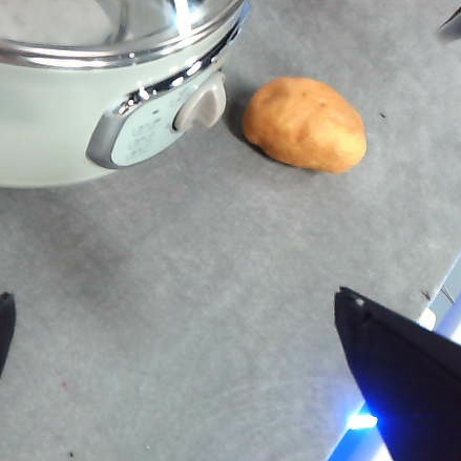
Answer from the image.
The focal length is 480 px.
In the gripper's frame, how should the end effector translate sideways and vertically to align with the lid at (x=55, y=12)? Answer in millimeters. left: 85, up: 84
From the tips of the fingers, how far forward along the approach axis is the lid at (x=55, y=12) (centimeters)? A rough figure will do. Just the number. 25
